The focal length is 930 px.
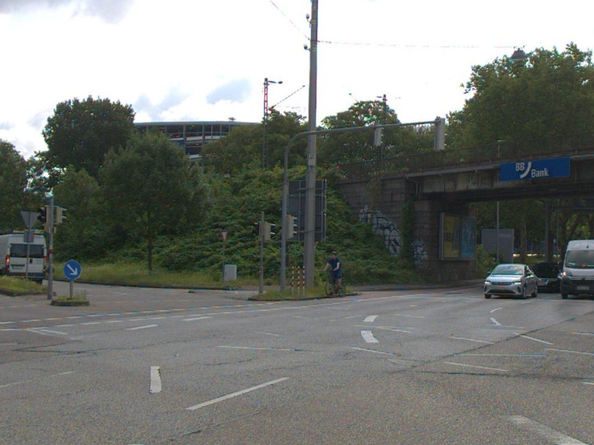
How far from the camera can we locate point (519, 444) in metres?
8.13

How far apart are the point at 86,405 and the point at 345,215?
51919 mm

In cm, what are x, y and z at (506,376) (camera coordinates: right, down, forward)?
(317, 222, 1385)

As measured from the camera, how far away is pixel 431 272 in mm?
56954

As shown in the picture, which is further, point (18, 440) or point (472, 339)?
point (472, 339)

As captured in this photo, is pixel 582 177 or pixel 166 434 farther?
pixel 582 177

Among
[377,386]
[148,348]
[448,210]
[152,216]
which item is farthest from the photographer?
[448,210]

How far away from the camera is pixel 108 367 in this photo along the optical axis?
16998mm

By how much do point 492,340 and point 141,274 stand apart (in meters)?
47.7

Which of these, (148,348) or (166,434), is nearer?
(166,434)

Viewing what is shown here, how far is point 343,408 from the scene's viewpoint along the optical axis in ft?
35.2

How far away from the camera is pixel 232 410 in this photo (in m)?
10.7

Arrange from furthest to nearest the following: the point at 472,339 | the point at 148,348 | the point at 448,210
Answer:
1. the point at 448,210
2. the point at 472,339
3. the point at 148,348

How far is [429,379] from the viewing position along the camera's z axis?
45.1ft

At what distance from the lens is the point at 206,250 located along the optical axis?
62758 mm

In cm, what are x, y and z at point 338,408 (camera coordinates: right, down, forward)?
(48, 205, 1071)

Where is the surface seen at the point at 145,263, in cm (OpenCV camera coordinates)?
(-1092, 280, 6790)

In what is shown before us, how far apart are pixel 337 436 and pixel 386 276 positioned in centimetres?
4761

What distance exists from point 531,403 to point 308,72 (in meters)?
32.0

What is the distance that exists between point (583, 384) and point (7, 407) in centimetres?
769

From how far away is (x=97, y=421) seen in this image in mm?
10281

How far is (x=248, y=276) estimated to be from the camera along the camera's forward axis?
181 ft

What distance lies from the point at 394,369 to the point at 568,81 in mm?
68245
